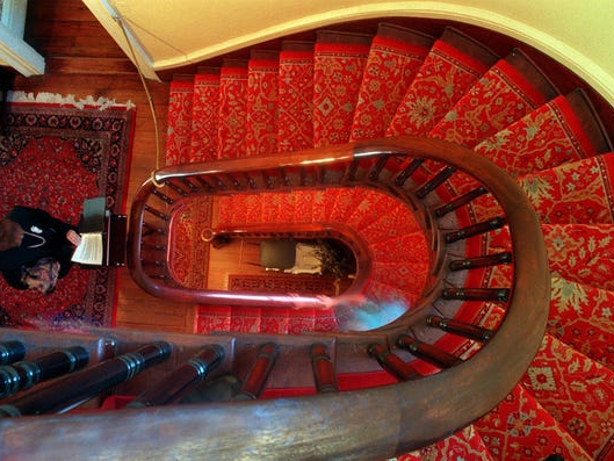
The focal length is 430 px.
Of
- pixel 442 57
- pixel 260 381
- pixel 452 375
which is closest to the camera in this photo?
pixel 452 375

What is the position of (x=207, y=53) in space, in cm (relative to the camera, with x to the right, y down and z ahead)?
(-73, -129, 314)

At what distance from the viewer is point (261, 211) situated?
13.1ft

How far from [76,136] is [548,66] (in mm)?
3548

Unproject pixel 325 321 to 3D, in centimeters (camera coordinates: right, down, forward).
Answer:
(15, 75, 357)

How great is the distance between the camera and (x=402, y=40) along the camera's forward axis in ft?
8.19

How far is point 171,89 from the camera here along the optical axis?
11.4 feet

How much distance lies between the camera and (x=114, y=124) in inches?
144

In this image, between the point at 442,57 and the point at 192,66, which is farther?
the point at 192,66

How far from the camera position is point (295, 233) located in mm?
3790

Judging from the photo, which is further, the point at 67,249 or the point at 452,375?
the point at 67,249

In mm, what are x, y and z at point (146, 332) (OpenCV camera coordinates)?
(-477, 304, 1265)

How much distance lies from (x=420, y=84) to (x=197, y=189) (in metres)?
1.45

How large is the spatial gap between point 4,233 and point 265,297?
1.72 meters

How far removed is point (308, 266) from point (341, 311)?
0.72 m

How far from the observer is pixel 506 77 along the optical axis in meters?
2.18

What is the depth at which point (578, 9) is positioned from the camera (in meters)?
1.78

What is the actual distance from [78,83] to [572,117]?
3.70 metres

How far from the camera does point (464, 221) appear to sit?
2210mm

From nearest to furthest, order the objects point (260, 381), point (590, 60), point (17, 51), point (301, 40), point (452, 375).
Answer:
point (452, 375) → point (260, 381) → point (590, 60) → point (301, 40) → point (17, 51)

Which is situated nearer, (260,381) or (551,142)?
(260,381)

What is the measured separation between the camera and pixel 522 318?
103 centimetres

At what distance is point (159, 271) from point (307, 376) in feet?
7.37
